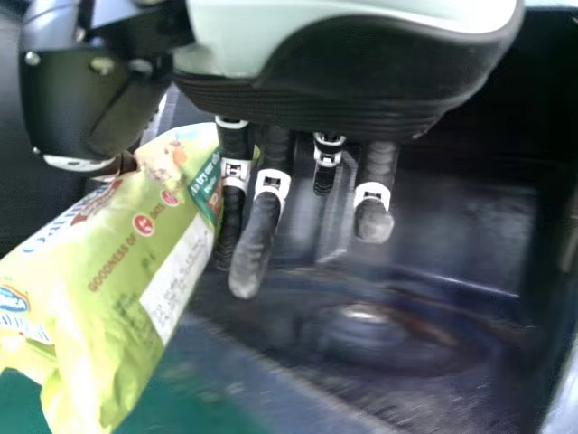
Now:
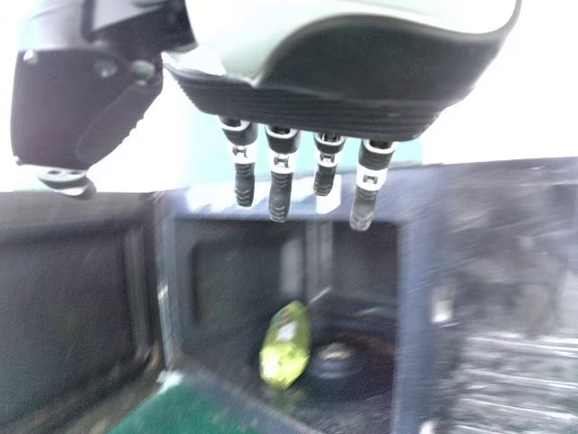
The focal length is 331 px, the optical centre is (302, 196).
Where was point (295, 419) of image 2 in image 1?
[321, 389]
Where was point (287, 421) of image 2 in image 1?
[306, 391]
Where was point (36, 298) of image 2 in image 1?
out of view
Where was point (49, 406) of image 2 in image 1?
out of view
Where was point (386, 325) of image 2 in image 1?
[420, 301]
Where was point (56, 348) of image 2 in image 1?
out of view
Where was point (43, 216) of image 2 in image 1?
out of view
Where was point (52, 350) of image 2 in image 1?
out of view
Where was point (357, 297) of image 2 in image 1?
[380, 265]
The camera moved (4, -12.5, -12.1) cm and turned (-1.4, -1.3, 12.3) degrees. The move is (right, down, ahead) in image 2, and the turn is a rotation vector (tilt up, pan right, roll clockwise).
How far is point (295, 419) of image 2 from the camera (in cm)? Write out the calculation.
Match in image 1: (321, 389)
Lens distortion: too large to triangulate
Estimated depth ~ 27.6 cm
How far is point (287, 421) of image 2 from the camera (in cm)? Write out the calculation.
Match in image 1: (306, 391)
Lens distortion: too large to triangulate
Estimated depth ~ 27.7 cm
